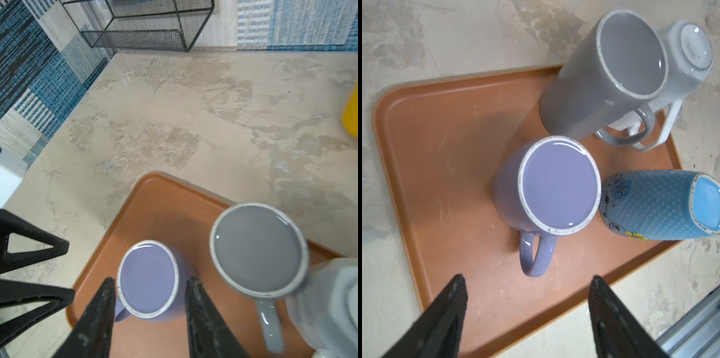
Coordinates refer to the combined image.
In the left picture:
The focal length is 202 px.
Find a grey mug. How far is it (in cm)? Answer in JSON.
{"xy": [257, 248], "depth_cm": 17.4}
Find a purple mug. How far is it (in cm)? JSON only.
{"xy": [148, 279], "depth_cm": 22.3}
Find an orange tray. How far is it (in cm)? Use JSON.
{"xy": [155, 201], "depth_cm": 36.0}
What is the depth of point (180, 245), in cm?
31.0
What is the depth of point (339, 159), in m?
0.284
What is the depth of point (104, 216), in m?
0.392
